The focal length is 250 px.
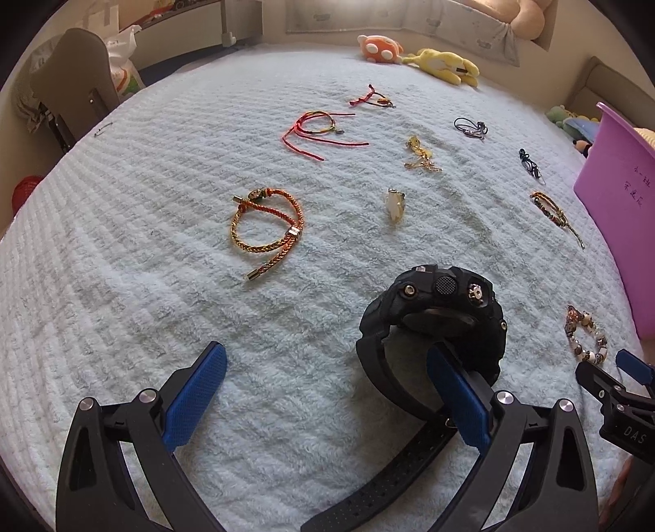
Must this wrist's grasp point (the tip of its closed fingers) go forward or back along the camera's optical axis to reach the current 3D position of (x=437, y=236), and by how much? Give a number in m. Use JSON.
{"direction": "forward", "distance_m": 0.029}

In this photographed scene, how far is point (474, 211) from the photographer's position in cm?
17.2

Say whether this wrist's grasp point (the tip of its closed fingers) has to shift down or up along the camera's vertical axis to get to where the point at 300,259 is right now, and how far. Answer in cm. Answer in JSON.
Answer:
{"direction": "up", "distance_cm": 4.3}

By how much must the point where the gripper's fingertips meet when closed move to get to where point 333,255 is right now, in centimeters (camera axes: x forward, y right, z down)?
(1.3, 0.3, -4.6)

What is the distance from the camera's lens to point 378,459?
0.087 meters

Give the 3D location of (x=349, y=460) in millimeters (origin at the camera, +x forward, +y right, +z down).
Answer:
(86, 9, 80)

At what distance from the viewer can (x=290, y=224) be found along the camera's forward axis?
15.5cm

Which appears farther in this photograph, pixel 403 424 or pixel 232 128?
pixel 232 128

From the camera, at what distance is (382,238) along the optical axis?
154mm

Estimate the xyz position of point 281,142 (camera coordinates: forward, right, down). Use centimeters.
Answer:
(21.6, -4.4, -12.6)

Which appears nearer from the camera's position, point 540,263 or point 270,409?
point 270,409

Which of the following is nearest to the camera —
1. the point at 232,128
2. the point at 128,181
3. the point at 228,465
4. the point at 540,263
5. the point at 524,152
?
the point at 228,465

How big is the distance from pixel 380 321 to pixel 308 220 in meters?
0.089

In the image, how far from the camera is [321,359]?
0.365ft

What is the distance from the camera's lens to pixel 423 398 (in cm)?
10.3

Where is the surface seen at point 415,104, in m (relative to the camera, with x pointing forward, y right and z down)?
(0.325, 0.143, -0.278)

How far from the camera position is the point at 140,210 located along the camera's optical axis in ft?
0.533

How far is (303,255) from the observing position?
142mm

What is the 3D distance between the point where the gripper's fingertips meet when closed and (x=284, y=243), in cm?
5.9

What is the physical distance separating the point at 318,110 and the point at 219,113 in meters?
0.136

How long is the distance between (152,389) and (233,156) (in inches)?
7.92

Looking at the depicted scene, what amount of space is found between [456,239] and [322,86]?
1.141ft

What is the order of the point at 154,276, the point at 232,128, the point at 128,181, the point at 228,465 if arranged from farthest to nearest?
1. the point at 232,128
2. the point at 128,181
3. the point at 154,276
4. the point at 228,465

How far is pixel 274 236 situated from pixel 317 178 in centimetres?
6.5

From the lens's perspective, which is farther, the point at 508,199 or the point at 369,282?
the point at 508,199

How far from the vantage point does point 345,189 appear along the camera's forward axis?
0.583ft

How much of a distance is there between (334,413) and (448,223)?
0.484 ft
